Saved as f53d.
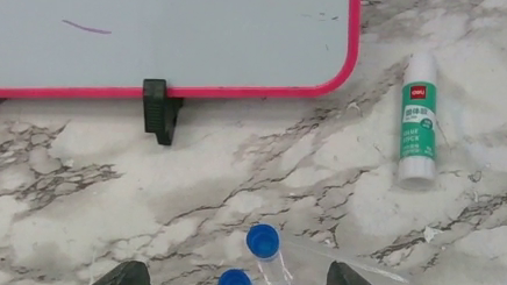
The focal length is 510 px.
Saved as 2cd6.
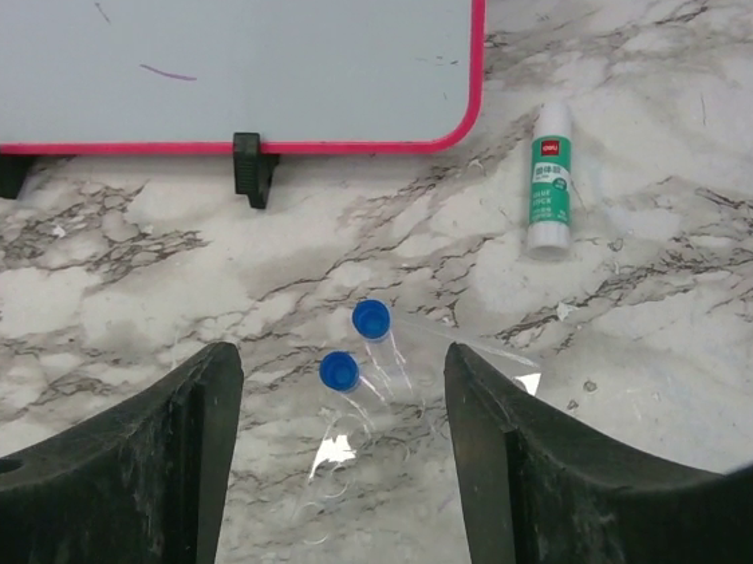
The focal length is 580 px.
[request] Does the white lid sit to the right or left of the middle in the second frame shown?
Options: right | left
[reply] right
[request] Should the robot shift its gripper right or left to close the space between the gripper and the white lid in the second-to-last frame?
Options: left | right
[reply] right
